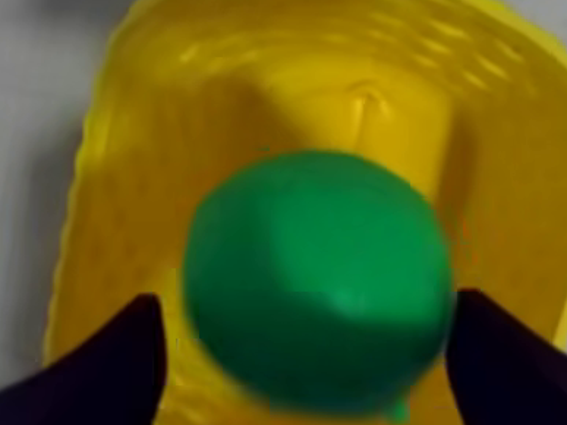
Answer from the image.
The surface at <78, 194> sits 20.5 centimetres from the camera.
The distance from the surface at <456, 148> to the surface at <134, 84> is 16.8 centimetres.
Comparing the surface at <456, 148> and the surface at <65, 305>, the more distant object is the surface at <456, 148>.
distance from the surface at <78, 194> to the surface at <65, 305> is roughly 4.4 centimetres
